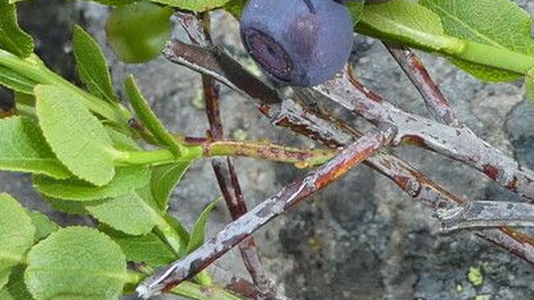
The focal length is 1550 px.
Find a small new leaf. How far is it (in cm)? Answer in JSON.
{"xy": [77, 270], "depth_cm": 12.0}
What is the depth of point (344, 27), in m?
0.105
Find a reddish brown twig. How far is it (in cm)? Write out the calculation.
Position in the image: (266, 213)
Edges: (139, 295), (393, 131)
Apparent span = √((393 - 139)² + (295 - 131)²) = 302 px
Actual span ≈ 2.1 cm
Distance from the camera = focal length · actual span / apparent span = 1550 · 2.1 / 302 = 10.8 cm
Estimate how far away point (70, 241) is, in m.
0.121
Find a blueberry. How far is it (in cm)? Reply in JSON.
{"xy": [296, 32], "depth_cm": 10.2}
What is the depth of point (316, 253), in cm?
17.5
